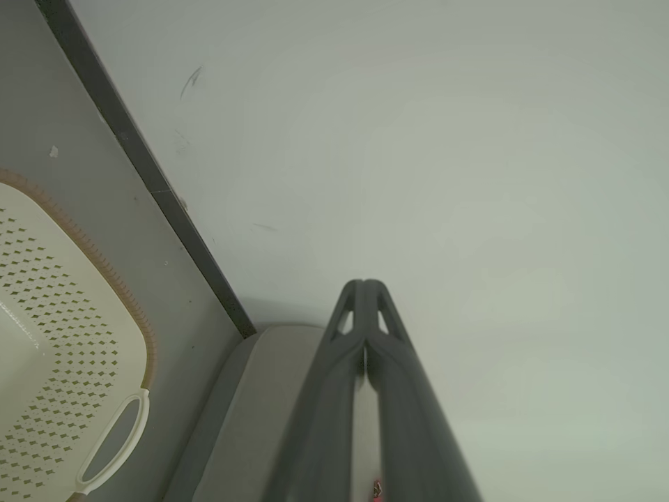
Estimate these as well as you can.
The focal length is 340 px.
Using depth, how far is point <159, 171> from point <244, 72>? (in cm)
about 24.0 cm
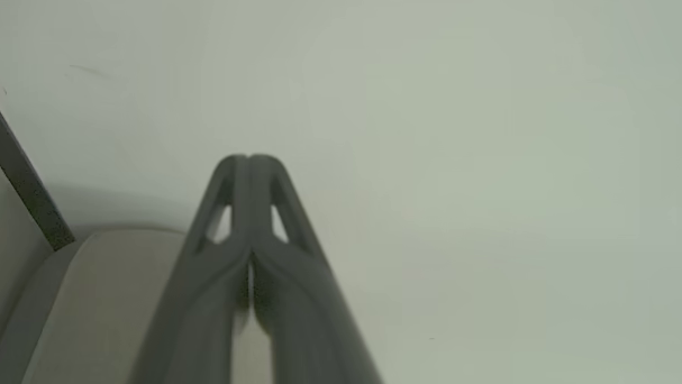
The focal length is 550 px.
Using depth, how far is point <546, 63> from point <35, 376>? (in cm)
about 56.4 cm
